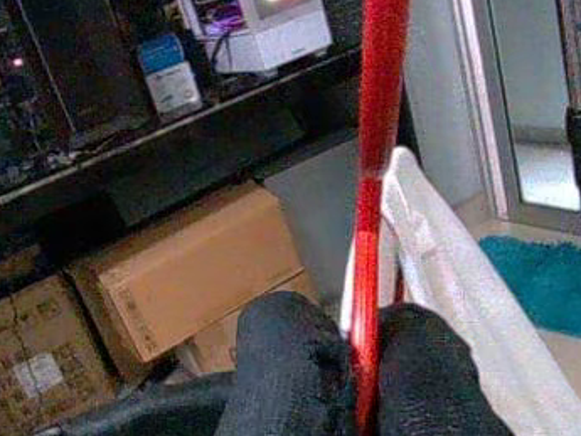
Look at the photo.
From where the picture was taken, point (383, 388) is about 0.074 meters away.
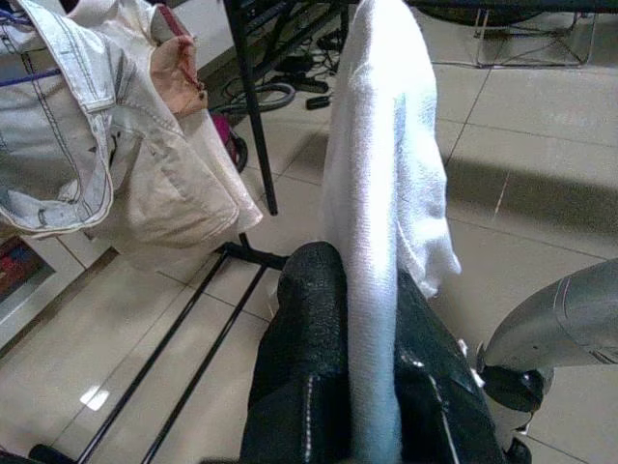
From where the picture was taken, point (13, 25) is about 0.475 meters away.
